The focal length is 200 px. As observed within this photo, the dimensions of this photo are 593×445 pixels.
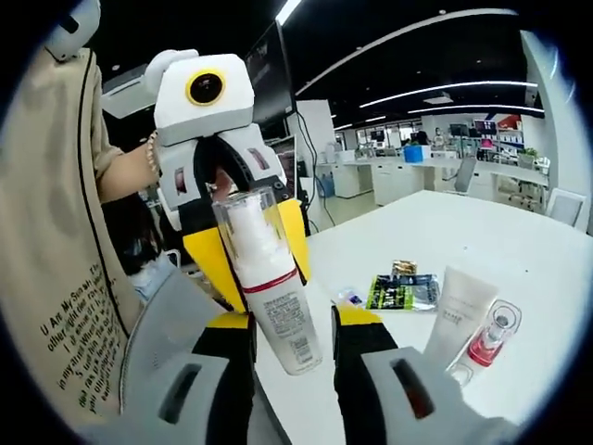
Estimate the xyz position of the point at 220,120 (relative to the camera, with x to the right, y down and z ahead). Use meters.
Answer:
(-0.055, -0.075, 0.122)

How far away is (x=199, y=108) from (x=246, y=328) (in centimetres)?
13.6

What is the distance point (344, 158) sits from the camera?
3.559 meters

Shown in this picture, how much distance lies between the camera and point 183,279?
12.70 inches

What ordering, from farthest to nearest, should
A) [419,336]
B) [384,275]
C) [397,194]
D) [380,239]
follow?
[397,194] → [380,239] → [384,275] → [419,336]

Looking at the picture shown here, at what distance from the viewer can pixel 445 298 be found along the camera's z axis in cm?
13.1

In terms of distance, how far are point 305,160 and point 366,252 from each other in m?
3.941

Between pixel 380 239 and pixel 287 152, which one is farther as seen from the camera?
pixel 287 152

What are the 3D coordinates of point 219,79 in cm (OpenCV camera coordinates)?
(-4.9, -9.2, 9.4)

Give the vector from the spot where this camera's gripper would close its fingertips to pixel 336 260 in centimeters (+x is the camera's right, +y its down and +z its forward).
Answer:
(10.8, 5.1, 41.0)

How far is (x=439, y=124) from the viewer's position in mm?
3663

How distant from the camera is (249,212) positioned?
7.6 centimetres

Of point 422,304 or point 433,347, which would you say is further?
point 422,304

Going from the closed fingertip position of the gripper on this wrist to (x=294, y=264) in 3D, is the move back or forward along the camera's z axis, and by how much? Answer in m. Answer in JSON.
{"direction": "back", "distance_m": 0.040}

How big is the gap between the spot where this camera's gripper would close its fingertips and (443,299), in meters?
0.130

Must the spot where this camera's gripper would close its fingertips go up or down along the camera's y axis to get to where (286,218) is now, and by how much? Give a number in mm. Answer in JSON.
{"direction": "up", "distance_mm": 58}

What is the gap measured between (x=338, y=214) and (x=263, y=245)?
9.684 ft

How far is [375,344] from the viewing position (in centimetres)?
6.6

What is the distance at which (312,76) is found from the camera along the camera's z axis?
3033 mm

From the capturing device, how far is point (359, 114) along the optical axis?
4819 millimetres

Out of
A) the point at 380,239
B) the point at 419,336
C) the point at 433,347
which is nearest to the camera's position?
the point at 433,347

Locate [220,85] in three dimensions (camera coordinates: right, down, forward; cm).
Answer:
(-4.9, -9.0, 9.8)

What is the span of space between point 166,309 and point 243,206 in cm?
28.3

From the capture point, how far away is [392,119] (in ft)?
15.469

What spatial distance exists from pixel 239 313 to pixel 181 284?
289 mm

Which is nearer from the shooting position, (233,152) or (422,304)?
(233,152)

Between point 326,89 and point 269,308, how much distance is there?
4911 millimetres
